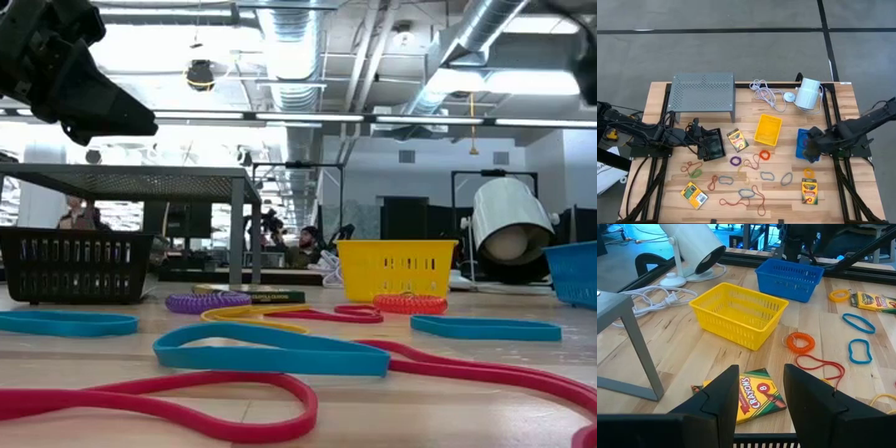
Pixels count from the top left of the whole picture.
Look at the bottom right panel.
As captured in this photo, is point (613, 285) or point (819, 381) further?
point (613, 285)

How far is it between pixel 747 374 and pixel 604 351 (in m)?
0.25

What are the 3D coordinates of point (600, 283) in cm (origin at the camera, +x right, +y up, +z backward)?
(-174.1, 62.8, -237.4)

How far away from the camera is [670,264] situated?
0.62m

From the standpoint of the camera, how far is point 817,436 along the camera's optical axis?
6.8 cm

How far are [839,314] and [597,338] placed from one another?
1.627 feet

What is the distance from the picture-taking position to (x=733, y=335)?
1.158 ft

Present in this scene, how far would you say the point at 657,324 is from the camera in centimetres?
40.3

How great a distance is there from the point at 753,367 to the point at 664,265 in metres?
0.46

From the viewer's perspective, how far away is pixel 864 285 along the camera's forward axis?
58.7 cm

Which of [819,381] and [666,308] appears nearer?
[819,381]

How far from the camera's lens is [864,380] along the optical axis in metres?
0.31

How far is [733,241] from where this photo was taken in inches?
95.87

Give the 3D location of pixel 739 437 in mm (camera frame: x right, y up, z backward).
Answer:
(-7, -93, -183)

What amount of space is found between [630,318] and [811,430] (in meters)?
0.19

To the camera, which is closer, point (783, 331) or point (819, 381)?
point (819, 381)

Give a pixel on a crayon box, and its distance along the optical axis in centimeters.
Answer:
(753, 395), 26.9 centimeters

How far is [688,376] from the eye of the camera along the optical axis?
30.4 cm
